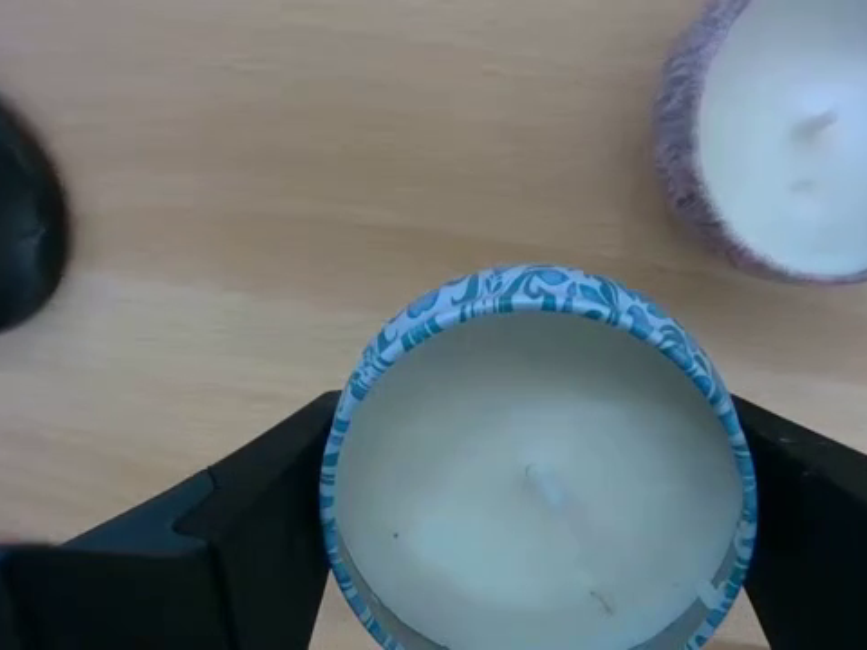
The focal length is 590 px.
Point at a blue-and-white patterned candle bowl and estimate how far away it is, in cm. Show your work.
Location: (540, 475)
Endpoints: (324, 457), (750, 457)
Size in pixels = 750 − 324 = 426 px
Physical size ≈ 5.9 cm
Depth = focal length × physical size / size in pixels = 590 × 5.9 / 426 = 8.2 cm
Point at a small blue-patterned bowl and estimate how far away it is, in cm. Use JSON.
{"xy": [548, 300], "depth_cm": 7.5}
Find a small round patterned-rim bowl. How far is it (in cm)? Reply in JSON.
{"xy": [696, 199], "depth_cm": 10.8}
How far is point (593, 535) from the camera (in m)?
0.092
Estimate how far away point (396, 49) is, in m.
0.136
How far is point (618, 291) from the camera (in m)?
0.080
